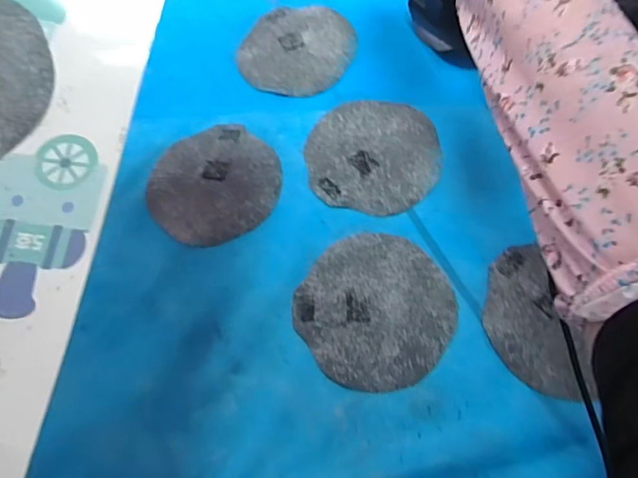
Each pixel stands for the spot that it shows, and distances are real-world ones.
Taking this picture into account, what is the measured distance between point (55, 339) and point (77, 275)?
4.0cm

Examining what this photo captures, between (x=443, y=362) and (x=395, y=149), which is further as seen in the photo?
(x=395, y=149)

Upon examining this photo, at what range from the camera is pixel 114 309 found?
46.4cm

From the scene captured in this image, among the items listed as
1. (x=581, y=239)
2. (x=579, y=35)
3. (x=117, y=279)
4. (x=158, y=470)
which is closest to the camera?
(x=581, y=239)

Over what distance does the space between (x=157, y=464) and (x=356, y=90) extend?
44.3 cm

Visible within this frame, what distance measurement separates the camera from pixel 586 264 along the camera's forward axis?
23.1 centimetres

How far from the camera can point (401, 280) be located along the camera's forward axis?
46.0 centimetres

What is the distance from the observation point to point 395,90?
1.819 ft

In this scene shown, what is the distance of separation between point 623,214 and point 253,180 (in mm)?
374

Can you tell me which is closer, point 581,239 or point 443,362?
point 581,239

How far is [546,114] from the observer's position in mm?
265

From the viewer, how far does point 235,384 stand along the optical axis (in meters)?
0.438

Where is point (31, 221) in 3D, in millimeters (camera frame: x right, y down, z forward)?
(-188, -12, 311)

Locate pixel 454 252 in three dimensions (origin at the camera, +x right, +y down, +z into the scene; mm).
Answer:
(135, 13, 470)

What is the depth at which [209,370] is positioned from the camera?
44.5 cm

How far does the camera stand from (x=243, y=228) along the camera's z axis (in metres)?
0.503

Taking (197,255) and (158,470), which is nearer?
(158,470)

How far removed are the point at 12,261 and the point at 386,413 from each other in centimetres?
31.0

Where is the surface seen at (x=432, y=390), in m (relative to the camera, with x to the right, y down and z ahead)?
(0.100, 0.133, 0.416)

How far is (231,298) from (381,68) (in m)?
0.324

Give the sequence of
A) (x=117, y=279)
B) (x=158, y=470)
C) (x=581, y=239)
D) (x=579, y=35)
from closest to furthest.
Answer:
1. (x=581, y=239)
2. (x=579, y=35)
3. (x=158, y=470)
4. (x=117, y=279)

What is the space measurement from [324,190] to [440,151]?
135 mm

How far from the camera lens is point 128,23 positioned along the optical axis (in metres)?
0.350
